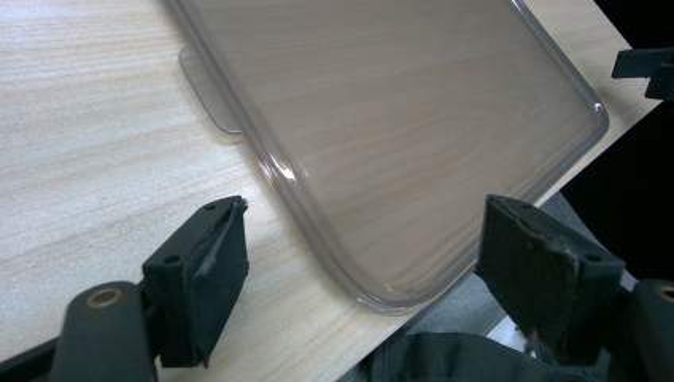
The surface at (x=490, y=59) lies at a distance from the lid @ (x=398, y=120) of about 13.2 centimeters.
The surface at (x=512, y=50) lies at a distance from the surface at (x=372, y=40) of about 15.6 centimeters.
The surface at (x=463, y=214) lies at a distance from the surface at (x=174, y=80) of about 15.2 centimeters.
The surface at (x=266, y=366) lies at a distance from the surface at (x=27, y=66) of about 12.9 centimeters.
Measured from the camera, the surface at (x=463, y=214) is 18.4 centimeters away.
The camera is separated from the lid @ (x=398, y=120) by 19.0 centimeters.
